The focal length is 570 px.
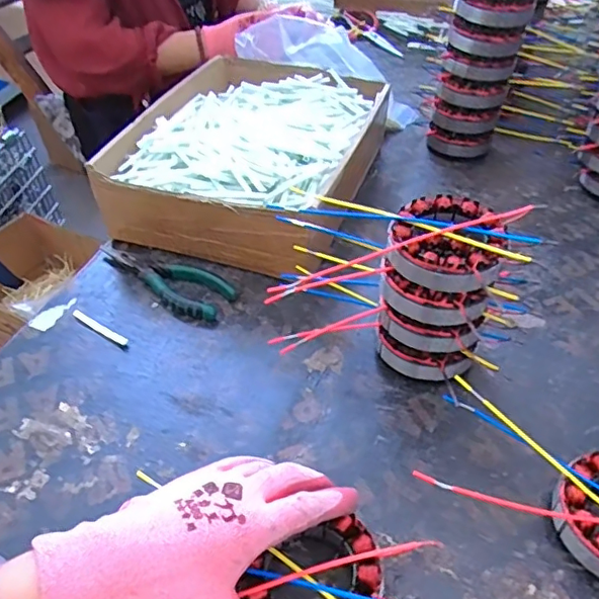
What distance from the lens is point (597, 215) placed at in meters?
0.657

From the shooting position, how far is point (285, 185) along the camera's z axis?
557mm

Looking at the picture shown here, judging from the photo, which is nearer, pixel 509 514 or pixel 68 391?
pixel 509 514

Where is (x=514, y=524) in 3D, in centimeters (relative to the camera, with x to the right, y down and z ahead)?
(14.7, 15.3, 38.6)

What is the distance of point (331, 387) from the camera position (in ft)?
1.554

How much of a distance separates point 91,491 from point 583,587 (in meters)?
0.336

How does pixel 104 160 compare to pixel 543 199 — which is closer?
pixel 104 160

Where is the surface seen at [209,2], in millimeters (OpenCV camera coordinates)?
(-162, -538, 1026)

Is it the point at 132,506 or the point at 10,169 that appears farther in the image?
the point at 10,169

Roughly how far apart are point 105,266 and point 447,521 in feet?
1.308

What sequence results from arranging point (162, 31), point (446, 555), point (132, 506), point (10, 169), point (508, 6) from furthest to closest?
point (10, 169) > point (162, 31) > point (508, 6) > point (446, 555) > point (132, 506)

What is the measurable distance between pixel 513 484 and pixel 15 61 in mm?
1069

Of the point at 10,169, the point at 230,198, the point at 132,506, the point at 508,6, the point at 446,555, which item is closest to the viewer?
the point at 132,506

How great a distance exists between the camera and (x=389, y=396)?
47.0 cm

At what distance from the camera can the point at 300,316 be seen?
537 mm

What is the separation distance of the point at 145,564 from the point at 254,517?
0.060m

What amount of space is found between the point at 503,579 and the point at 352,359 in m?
0.203

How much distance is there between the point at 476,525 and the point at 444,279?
0.559ft

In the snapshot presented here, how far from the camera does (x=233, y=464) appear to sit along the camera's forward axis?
35.7 centimetres

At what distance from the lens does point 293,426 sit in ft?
1.459

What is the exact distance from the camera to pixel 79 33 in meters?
0.875

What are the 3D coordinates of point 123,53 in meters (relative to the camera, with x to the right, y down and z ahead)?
(-0.286, -0.402, 0.923)

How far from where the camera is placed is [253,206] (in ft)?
1.667
